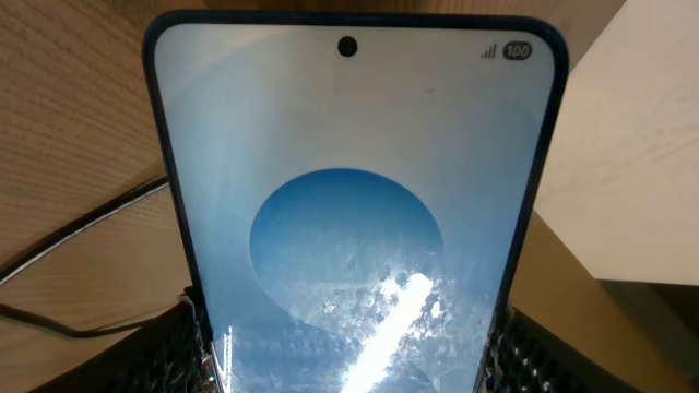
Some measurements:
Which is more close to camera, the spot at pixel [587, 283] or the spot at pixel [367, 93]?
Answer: spot at pixel [367, 93]
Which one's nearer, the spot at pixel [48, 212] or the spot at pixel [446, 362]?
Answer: spot at pixel [446, 362]
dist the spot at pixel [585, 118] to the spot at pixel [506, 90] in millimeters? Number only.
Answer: 564
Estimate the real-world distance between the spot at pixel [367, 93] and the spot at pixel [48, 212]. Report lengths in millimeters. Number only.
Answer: 146
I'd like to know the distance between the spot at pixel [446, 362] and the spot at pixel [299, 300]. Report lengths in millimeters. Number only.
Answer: 42
